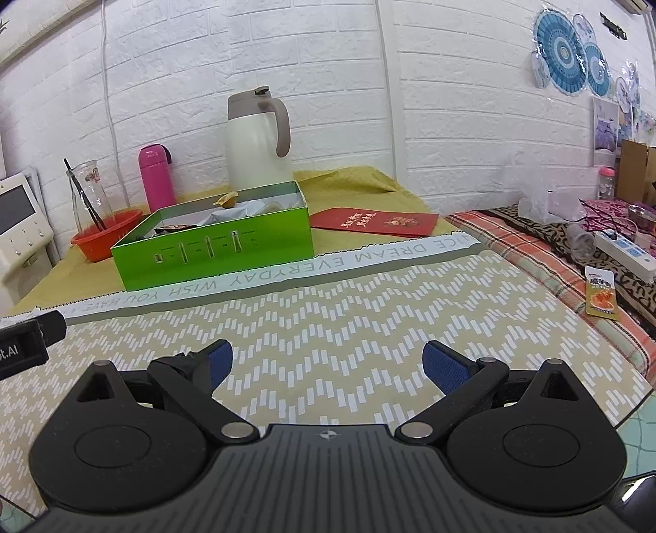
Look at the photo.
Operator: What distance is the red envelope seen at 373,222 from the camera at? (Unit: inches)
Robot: About 19.0 in.
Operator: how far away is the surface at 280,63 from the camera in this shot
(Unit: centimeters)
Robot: I'd estimate 55.4 cm.
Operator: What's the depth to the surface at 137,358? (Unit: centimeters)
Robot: Close to 23.9 cm.
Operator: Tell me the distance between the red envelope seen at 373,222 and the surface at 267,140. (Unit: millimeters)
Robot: I get 247 mm.
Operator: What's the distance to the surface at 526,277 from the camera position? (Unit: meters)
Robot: Approximately 0.283 m.
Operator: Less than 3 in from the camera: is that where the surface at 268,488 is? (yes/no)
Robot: yes
